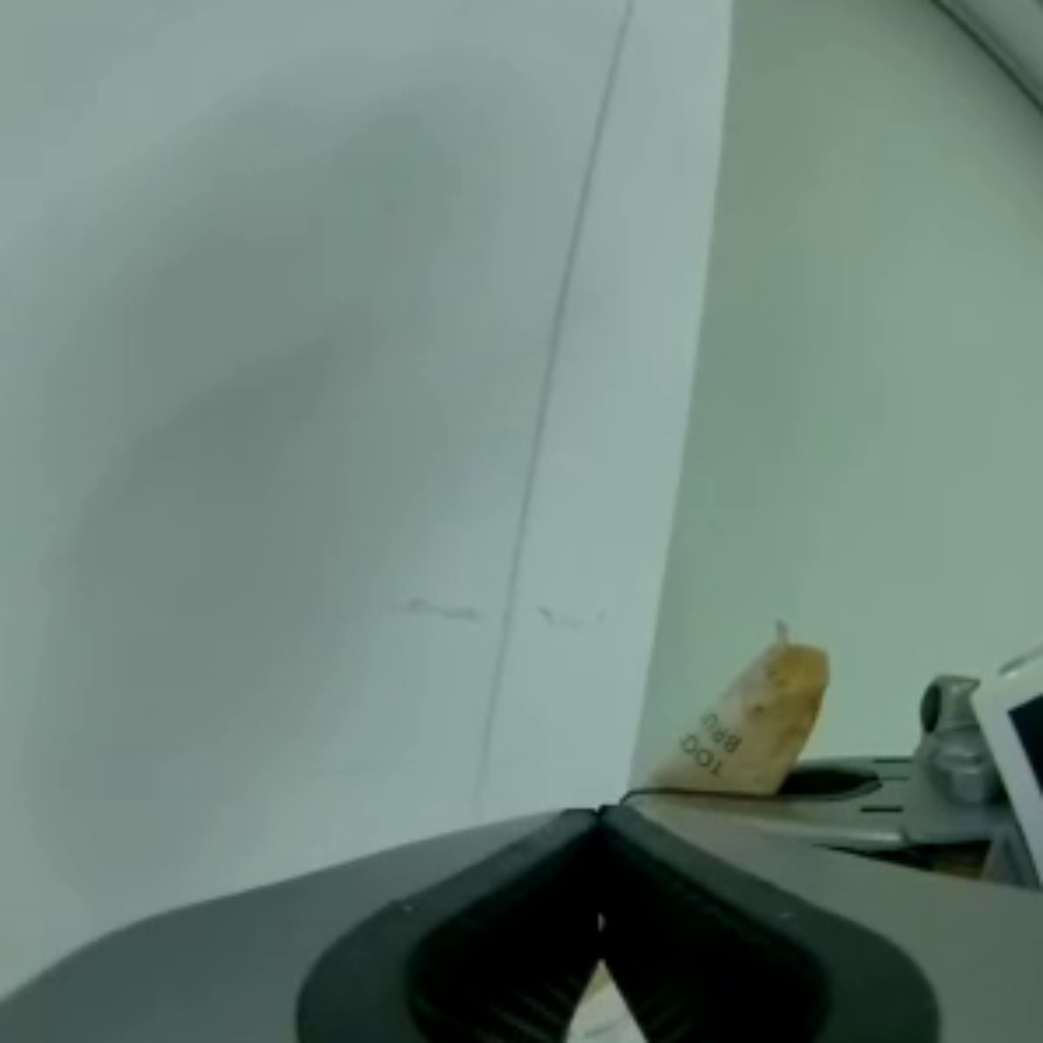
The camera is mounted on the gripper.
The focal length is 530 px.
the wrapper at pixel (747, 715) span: 0.058 meters
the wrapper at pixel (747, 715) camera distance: 0.156 meters
